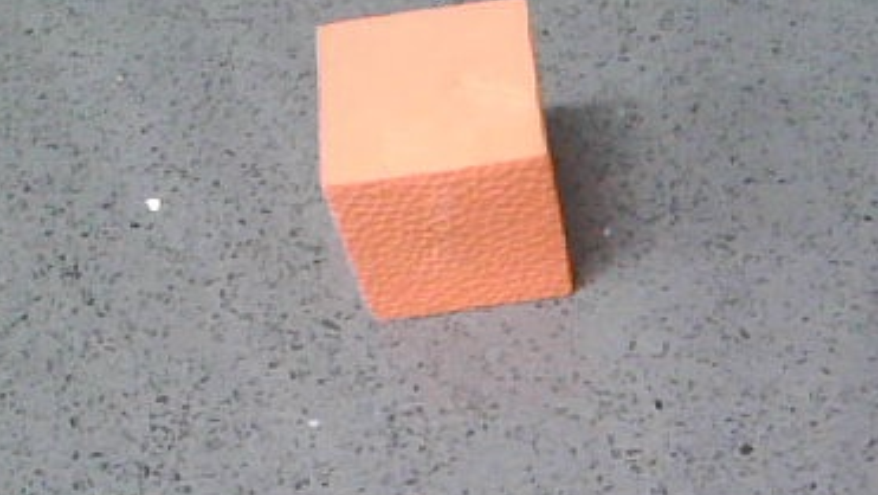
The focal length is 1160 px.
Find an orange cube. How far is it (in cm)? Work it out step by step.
Pixel: (441, 190)
Opposite edges: (416, 13), (458, 308)
Size in the image = √((458 - 416)² + (308 - 13)²) = 298 px
Physical size ≈ 8.3 cm
Depth = focal length · physical size / size in the image = 1160 · 8.3 / 298 = 32.3 cm
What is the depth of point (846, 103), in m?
0.377
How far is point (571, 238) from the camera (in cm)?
35.5
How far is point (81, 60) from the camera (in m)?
0.420
